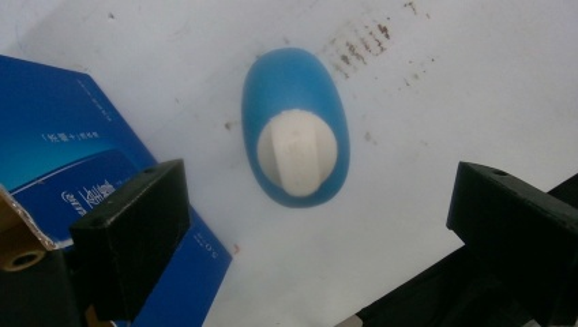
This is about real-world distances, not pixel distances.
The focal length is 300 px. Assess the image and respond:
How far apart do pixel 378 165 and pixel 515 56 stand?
0.556ft

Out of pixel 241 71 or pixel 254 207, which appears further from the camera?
pixel 254 207

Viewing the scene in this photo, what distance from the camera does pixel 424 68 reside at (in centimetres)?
29.1

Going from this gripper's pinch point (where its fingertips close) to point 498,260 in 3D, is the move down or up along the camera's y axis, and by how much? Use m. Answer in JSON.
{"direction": "down", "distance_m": 0.020}

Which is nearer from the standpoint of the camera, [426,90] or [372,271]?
[426,90]

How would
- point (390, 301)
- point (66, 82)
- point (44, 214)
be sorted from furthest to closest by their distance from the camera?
point (390, 301)
point (66, 82)
point (44, 214)

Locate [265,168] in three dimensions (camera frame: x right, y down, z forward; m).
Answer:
(-0.009, 0.002, 0.120)

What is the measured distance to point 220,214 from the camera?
0.322m

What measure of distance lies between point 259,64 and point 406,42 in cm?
19.9

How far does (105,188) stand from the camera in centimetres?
22.0

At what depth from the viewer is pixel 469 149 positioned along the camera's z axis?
0.304 m

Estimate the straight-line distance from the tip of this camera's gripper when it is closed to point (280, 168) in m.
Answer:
0.014

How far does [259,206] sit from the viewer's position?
31.9cm

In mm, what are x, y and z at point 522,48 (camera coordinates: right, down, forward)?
(230, -112, 286)

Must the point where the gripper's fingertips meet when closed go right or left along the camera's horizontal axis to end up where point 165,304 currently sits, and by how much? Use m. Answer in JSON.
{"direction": "left", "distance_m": 0.096}

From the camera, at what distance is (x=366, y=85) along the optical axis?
29.5 centimetres

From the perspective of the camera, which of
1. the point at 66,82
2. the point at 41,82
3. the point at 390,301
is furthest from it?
the point at 390,301

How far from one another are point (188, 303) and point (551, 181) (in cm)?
37.4

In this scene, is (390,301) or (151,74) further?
(390,301)

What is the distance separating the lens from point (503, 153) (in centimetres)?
30.4

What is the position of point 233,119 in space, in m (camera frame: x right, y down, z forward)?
(-0.056, -0.045, 0.304)

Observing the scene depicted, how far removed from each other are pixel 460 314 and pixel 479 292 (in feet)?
0.141

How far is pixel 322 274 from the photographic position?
13.01 inches

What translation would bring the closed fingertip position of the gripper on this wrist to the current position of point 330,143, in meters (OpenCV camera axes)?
(0.007, -0.014, 0.006)

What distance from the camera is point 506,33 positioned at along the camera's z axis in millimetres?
284

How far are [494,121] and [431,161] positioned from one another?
2.89 inches

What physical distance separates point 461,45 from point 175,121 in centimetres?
29.7
